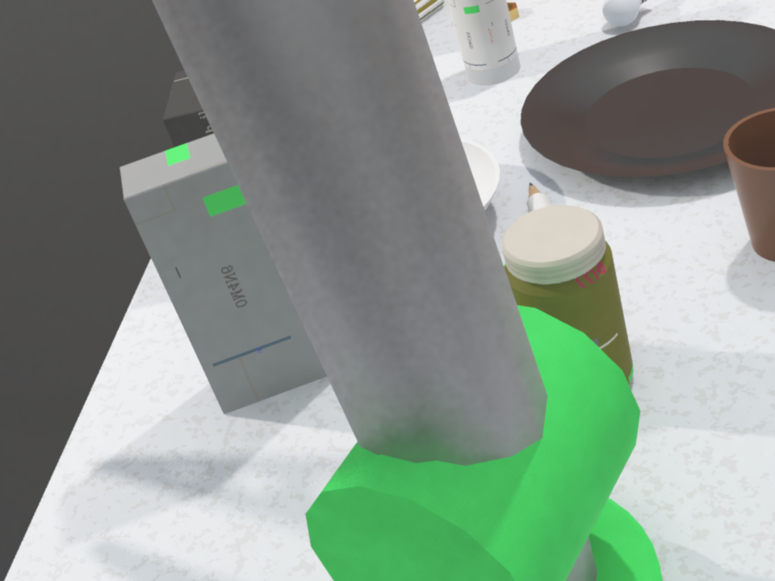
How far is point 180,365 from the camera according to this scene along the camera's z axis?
84.5cm

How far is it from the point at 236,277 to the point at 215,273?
0.013m

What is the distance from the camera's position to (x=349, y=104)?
397mm

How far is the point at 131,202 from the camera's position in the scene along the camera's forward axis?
27.35 inches

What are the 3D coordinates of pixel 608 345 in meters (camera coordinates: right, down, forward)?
(0.122, 0.031, 0.682)

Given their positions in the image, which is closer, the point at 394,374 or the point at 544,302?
the point at 394,374

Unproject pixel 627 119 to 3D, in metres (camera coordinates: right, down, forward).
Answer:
(0.183, -0.130, 0.938)

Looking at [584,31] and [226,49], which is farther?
[584,31]

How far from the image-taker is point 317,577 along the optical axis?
0.664m

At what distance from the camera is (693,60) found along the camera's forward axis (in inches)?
38.42

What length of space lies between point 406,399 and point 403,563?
0.080 metres

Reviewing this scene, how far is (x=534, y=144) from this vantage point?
0.914 metres

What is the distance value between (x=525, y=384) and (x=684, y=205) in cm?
39.6

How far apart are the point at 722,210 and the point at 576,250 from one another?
0.220 metres

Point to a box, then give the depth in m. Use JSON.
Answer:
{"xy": [219, 273], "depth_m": 0.734}

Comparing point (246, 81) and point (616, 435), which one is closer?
point (246, 81)

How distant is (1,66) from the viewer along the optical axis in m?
3.622

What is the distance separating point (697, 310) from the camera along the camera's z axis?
75.3 centimetres
